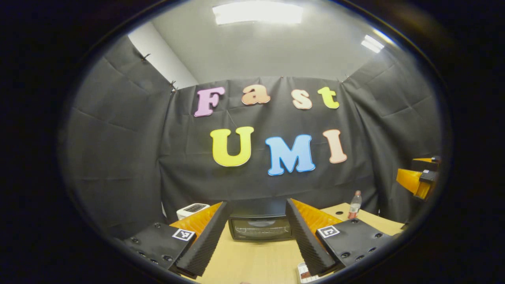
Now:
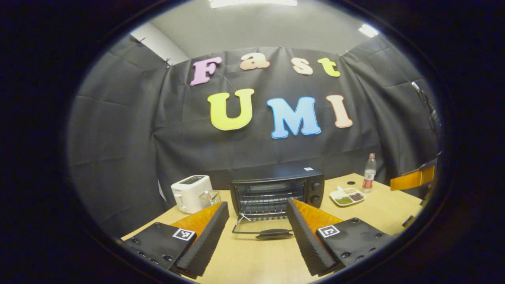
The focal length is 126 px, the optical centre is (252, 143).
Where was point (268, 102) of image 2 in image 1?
[266, 141]
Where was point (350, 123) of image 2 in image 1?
[344, 158]
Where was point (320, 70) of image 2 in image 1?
[319, 102]
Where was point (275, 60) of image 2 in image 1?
[275, 93]
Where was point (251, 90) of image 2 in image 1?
[251, 129]
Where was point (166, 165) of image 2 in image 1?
[170, 191]
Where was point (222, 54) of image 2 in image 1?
[225, 83]
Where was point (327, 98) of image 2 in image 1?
[324, 133]
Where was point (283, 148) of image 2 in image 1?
[278, 184]
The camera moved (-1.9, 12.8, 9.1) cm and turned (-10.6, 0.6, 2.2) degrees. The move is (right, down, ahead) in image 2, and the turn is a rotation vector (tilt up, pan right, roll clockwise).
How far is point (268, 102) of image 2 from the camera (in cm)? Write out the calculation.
Match in image 1: (266, 141)
Lens distortion: too large to triangulate
Estimated depth: about 86.2 cm
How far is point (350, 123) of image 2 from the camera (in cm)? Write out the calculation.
Match in image 1: (344, 158)
Lens distortion: too large to triangulate
Estimated depth: about 80.1 cm
